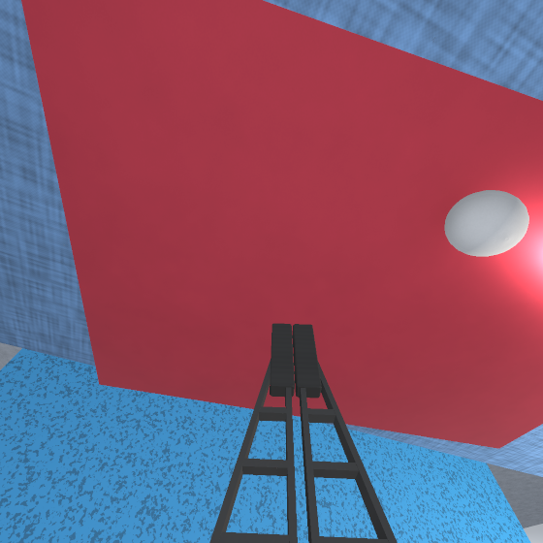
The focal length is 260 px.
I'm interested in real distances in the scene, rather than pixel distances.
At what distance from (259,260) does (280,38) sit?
5.51 inches

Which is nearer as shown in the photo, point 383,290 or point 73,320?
point 383,290

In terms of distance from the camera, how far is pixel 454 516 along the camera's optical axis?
0.54 meters

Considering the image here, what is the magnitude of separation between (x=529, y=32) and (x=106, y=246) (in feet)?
0.98

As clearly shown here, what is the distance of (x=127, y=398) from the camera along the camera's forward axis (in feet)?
1.54

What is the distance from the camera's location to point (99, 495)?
0.36 metres

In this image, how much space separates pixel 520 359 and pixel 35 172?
0.47m

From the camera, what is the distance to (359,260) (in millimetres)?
215

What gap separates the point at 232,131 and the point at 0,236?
0.21 metres

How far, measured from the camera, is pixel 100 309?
0.833 feet

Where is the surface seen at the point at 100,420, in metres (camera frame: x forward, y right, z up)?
(0.430, -0.282, -0.246)

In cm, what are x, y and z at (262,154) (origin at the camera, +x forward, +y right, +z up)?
(17.1, -0.6, 7.7)

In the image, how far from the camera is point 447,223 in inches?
6.94

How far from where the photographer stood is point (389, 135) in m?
0.16

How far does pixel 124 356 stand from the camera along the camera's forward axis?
0.964 feet

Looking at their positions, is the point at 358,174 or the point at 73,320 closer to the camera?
the point at 358,174

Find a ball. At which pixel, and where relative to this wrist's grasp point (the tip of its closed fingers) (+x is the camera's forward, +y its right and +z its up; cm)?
[487, 223], offset (1.8, 11.7, 5.9)

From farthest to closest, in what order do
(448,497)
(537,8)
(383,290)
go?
(448,497) > (383,290) > (537,8)
